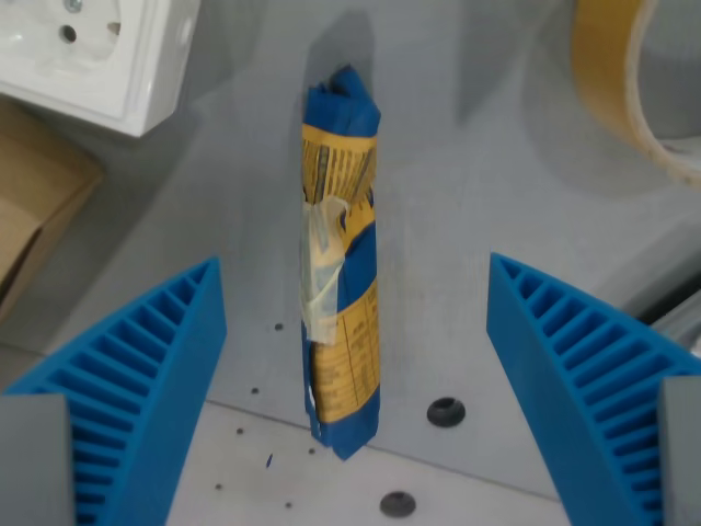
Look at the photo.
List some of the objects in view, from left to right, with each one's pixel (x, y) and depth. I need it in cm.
- brown cardboard box: [45, 180], 22.2 cm
- blue yellow folded wrapper: [341, 327], 25.0 cm
- yellow tape roll: [608, 37], 20.9 cm

